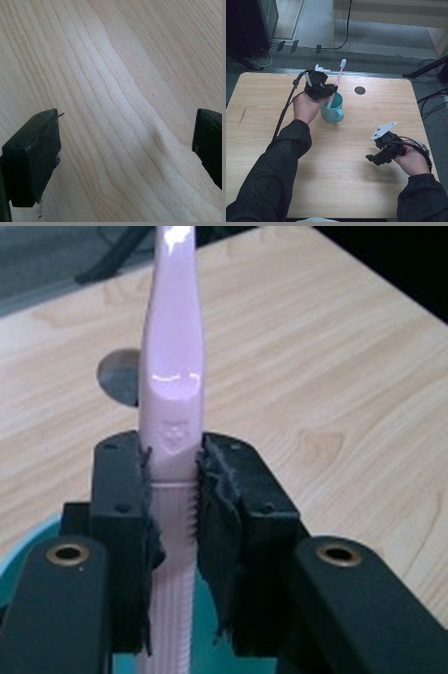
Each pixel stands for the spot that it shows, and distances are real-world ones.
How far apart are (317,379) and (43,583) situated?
1.055 ft

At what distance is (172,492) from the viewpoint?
10.3cm

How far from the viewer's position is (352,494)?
0.313m

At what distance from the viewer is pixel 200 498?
101mm

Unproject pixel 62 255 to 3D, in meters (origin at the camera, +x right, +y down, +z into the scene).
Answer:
(-0.464, -0.562, 1.422)

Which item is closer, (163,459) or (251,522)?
(251,522)

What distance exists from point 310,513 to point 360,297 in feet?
0.736

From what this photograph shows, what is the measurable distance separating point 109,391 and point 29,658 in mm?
262

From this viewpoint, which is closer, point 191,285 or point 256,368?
point 191,285

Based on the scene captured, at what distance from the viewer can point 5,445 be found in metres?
0.256

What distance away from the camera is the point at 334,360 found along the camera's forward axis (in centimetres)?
38.3

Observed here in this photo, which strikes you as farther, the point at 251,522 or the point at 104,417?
the point at 104,417

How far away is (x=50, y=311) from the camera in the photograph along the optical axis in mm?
328

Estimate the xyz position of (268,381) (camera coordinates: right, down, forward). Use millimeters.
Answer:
(27, -44, 349)

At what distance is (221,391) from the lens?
0.331 metres

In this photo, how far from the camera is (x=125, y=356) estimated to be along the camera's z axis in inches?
12.75

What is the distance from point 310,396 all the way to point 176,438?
262 millimetres

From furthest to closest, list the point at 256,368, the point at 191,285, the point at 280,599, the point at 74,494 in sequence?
the point at 256,368
the point at 74,494
the point at 191,285
the point at 280,599

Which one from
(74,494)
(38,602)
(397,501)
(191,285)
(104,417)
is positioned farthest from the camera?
(397,501)

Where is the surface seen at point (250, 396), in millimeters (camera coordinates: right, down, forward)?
(15, -34, 336)

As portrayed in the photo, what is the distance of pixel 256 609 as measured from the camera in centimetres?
8.2

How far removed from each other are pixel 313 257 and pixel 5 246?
4.000ft

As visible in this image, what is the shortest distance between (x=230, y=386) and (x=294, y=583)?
26.6 centimetres
